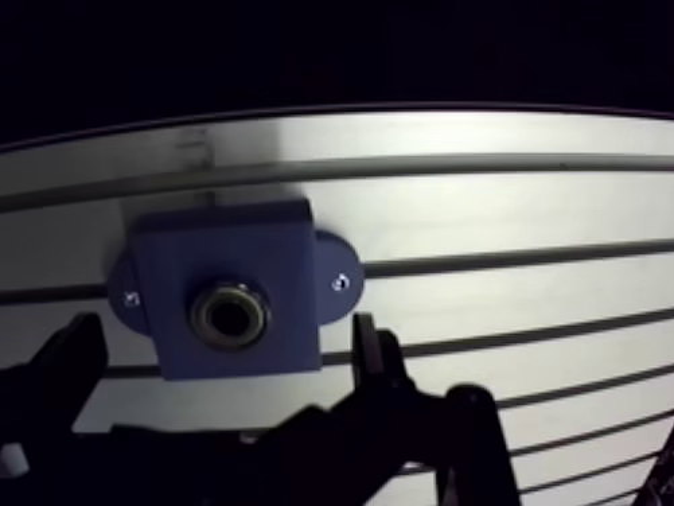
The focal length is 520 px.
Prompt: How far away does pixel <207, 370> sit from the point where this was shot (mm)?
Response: about 225mm

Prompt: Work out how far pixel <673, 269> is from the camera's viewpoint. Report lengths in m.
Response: about 0.268m

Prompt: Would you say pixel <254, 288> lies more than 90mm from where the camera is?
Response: yes

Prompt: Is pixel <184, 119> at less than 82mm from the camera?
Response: no

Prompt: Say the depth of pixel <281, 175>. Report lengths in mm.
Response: about 221mm

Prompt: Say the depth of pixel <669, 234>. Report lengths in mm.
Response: about 256mm

